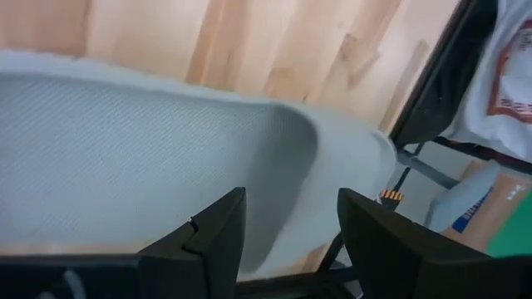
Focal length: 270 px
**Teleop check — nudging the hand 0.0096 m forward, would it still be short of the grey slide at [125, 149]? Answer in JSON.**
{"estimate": true}

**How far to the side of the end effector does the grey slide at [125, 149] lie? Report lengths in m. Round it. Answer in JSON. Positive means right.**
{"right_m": -0.08}

